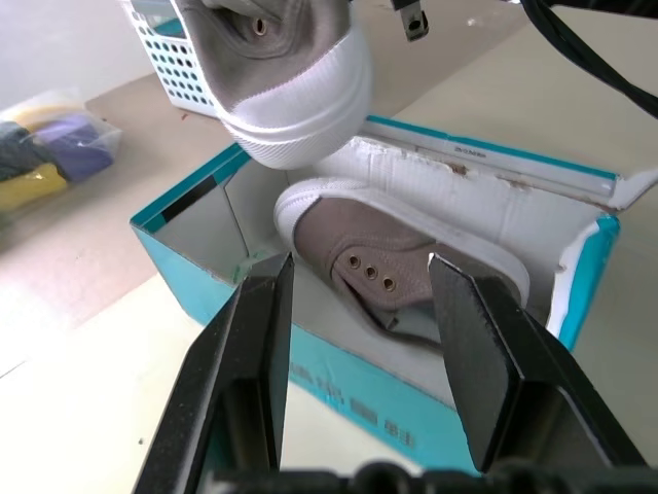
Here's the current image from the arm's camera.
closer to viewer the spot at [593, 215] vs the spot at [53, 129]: the spot at [593, 215]
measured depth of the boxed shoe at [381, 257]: 22.8 centimeters
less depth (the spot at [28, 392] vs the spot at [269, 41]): the spot at [269, 41]
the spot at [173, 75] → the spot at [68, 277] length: 24.6 centimeters
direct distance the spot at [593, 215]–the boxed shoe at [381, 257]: 10.7 centimeters
